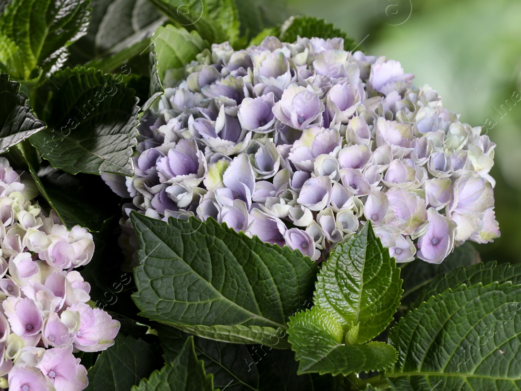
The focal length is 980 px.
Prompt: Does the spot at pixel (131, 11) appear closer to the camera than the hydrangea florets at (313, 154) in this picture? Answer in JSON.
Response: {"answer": false}

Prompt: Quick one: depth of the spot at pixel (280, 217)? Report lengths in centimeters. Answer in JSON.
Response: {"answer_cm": 39.9}

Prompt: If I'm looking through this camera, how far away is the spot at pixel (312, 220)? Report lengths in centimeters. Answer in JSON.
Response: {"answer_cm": 39.6}

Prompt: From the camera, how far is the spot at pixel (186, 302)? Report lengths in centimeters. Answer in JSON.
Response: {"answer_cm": 38.9}

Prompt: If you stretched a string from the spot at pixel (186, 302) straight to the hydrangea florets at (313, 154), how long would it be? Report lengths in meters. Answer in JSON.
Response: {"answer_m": 0.079}

